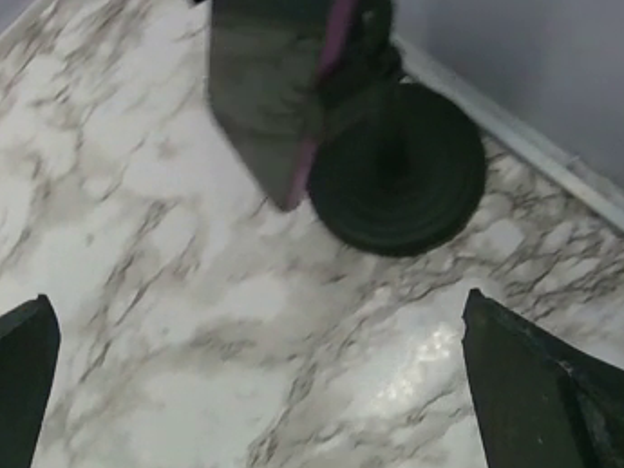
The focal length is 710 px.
<question>Which is more close to camera, the spot at (270, 152) or the spot at (214, 450)?</question>
<answer>The spot at (270, 152).</answer>
<question>Which is more close to camera, the spot at (407, 230) or the spot at (216, 73)?</question>
<answer>The spot at (216, 73).</answer>
<question>Given 20 cm, is the spot at (143, 237) nearer the camera than that? Answer yes or no.</question>
<answer>No.</answer>
<question>i need the depth for the spot at (530, 174)</question>
<answer>43.9 cm.</answer>
<question>Is the separation between the spot at (98, 411) and the camera under 20 cm? Answer yes or no.</question>
<answer>No.</answer>
